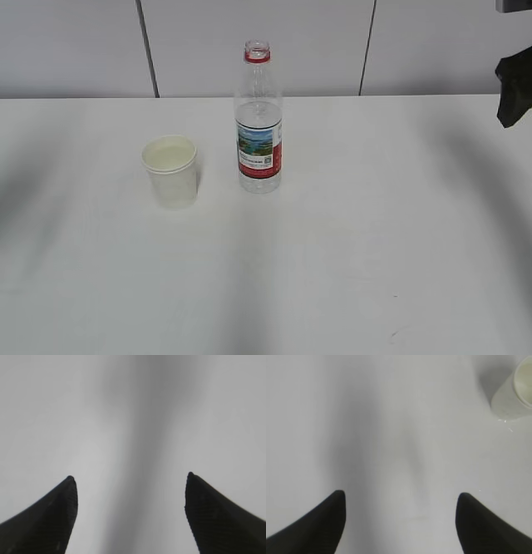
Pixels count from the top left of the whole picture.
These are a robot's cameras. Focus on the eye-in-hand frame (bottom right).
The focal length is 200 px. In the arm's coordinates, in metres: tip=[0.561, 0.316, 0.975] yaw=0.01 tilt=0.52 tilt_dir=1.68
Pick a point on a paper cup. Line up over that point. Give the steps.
Paper cup: at (515, 392)
Where the gripper would land: (408, 486)
Offset right in the image ≈ 0.129 m
Offset up in the image ≈ 0.115 m
Image right, in the arm's axes = (cos(yaw), sin(yaw)) = (cos(0.01), sin(0.01)) = (1.000, 0.010)
Image up, in the arm's axes = (-sin(yaw), cos(yaw)) = (-0.010, 1.000)
Move = offset right * image right + offset up * image up = 0.129 * (1.000, 0.010) + 0.115 * (-0.010, 1.000) = (0.128, 0.116) m
New position = tip + move = (0.561, 0.316) + (0.128, 0.116) = (0.689, 0.432) m
Distance to move = sqrt(0.128^2 + 0.116^2) = 0.173 m
Lined up already (within 0.02 m)? 0.173 >= 0.02, so no
